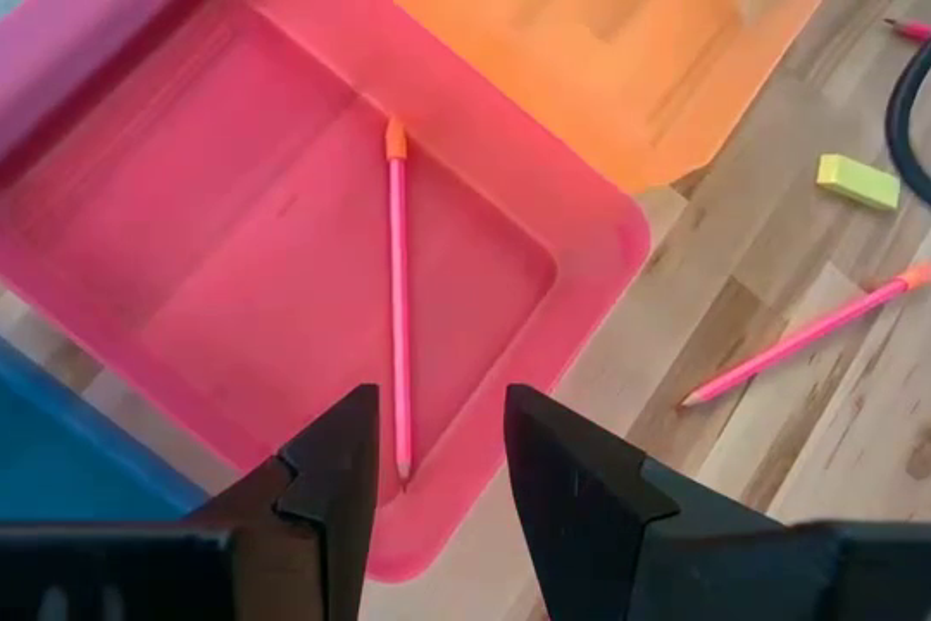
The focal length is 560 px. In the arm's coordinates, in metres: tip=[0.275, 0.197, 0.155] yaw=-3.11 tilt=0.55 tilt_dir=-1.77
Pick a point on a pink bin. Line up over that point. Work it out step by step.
Pink bin: at (138, 149)
Going straight down, the gripper lands at: (374, 417)
Gap right in the image ~ -0.118 m
Gap up in the image ~ 0.130 m
Image right, in the arm's axes = (cos(yaw), sin(yaw)) = (cos(-3.11), sin(-3.11)) = (-1.000, -0.032)
Image up, in the arm's axes = (-sin(yaw), cos(yaw)) = (0.032, -1.000)
Move = gap right * image right + gap up * image up = -0.118 * (-1.000, -0.032) + 0.130 * (0.032, -1.000) = (0.122, -0.126) m
New position = tip + move = (0.275, 0.197) + (0.122, -0.126) = (0.397, 0.071) m
Distance to move = sqrt(0.122**2 + (-0.126)**2) = 0.175 m
Lined up before moving (within 0.02 m)? 0.175 >= 0.02, so no
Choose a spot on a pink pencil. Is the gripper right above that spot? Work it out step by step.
Pink pencil: at (916, 276)
Going straight down, the gripper lands at: (374, 417)
Gap right in the image ~ 0.325 m
Gap up in the image ~ 0.082 m
Image right, in the arm's axes = (cos(yaw), sin(yaw)) = (cos(-3.11), sin(-3.11)) = (-1.000, -0.032)
Image up, in the arm's axes = (-sin(yaw), cos(yaw)) = (0.032, -1.000)
Move = gap right * image right + gap up * image up = 0.325 * (-1.000, -0.032) + 0.082 * (0.032, -1.000) = (-0.322, -0.092) m
New position = tip + move = (0.275, 0.197) + (-0.322, -0.092) = (-0.047, 0.105) m
Distance to move = sqrt((-0.322)**2 + (-0.092)**2) = 0.335 m
Lined up (within 0.02 m)? 0.335 >= 0.02, so no
